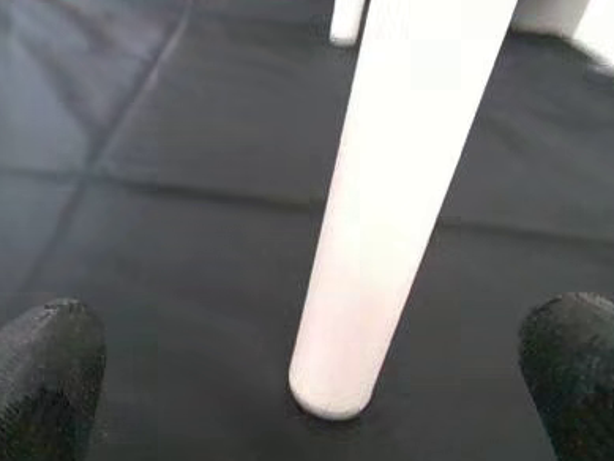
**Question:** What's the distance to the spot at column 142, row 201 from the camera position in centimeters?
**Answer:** 31.8 centimetres

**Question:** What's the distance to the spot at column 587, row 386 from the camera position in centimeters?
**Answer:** 8.4 centimetres

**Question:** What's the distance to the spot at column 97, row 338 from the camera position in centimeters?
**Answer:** 9.2 centimetres

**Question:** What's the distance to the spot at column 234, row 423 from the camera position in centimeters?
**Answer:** 20.8 centimetres

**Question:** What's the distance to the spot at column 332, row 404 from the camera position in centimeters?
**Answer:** 21.3 centimetres

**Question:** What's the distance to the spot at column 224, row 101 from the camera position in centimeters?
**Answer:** 45.4 centimetres

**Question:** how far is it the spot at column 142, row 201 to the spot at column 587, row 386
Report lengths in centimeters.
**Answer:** 26.4 centimetres

